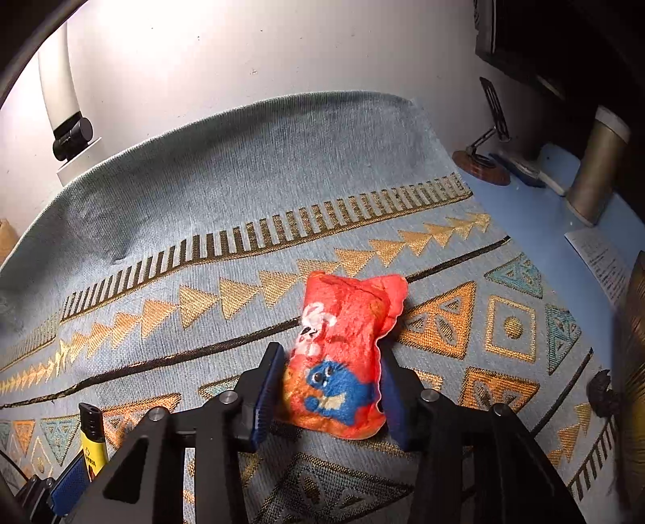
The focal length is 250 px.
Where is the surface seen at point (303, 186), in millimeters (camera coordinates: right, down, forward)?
(-17, -78, 188)

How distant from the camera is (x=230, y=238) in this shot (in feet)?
0.549

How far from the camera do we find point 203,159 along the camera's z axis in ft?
0.491

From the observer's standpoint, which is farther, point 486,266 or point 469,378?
point 486,266

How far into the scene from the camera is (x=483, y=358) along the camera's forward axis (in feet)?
0.389

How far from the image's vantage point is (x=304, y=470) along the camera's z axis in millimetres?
89

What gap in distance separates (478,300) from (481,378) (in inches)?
2.14

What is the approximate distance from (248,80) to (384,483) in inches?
11.74

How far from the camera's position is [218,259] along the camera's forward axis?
157mm

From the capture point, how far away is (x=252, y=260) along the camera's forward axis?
16.1cm

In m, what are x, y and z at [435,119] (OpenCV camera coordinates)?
(0.143, -0.213, 0.249)

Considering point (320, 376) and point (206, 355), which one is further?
point (206, 355)

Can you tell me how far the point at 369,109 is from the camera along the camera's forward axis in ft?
0.590

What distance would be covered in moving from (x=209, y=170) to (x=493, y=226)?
9.71 inches

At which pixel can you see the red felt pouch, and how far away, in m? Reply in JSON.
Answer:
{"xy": [343, 355], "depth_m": 0.103}

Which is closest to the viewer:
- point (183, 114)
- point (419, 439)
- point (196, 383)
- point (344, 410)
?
point (419, 439)

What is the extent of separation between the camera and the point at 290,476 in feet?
0.286

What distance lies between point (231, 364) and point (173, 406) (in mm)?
42
